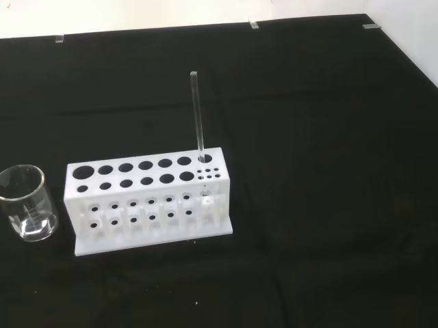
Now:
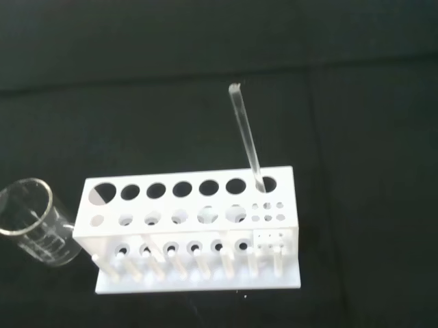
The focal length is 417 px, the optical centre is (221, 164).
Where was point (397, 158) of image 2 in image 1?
[287, 152]
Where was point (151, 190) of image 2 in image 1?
[122, 167]
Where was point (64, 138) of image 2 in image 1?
[29, 154]
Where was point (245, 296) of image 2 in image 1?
[194, 242]
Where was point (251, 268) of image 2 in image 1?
[198, 221]
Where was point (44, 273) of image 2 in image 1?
[26, 248]
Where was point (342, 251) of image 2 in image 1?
[258, 209]
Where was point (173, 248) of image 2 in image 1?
[134, 220]
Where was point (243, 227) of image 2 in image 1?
[193, 182]
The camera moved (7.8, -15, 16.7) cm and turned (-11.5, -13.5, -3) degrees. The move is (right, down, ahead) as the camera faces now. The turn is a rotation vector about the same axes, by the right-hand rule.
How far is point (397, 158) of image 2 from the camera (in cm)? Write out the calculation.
In image 1: (287, 152)
Lens distortion: small
Corrected for the turn = (287, 152) rotated by (11.5, 13.5, 3) degrees = (400, 69)
Parallax in y = 69 − 158 = -89 px
Pixels from centre = 69 − 164 = -95 px
Depth = (focal length × move down − pixels from centre × move ahead) ÷ parallax = (417 × (-15) − (-95) × 16.7) ÷ (-89) = (-6255 − (-1586.5)) ÷ (-89) = -4668.5 ÷ (-89) = 52.5 cm
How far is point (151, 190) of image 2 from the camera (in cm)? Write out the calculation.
In image 1: (122, 167)
Lens distortion: small
Corrected for the turn = (122, 167) rotated by (11.5, 13.5, 3) degrees = (224, 80)
Parallax in y = 80 − 190 = -110 px
Pixels from centre = 80 − 164 = -84 px
Depth = (focal length × move down − pixels from centre × move ahead) ÷ parallax = (417 × (-15) − (-84) × 16.7) ÷ (-110) = (-6255 − (-1402.8)) ÷ (-110) = -4852.2 ÷ (-110) = 44.1 cm
